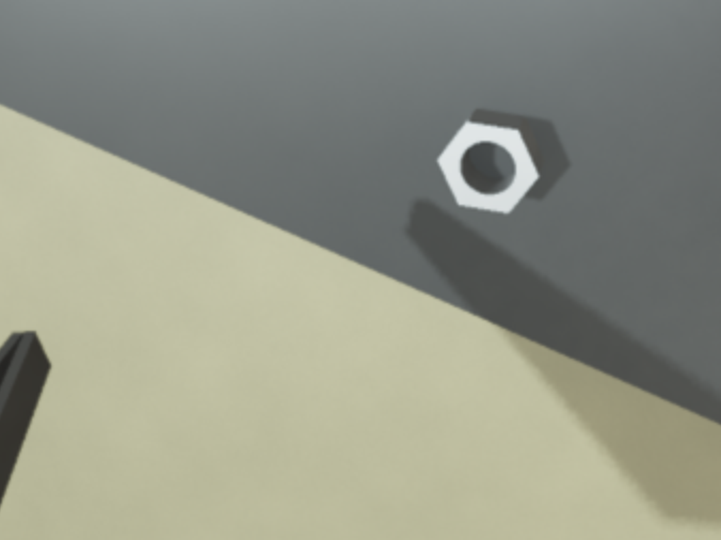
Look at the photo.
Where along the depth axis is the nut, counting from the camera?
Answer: 7.8 in.
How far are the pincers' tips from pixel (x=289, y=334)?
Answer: 3.3 in.
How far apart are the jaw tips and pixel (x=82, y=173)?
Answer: 4.3 in.
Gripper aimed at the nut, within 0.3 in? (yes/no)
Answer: No.
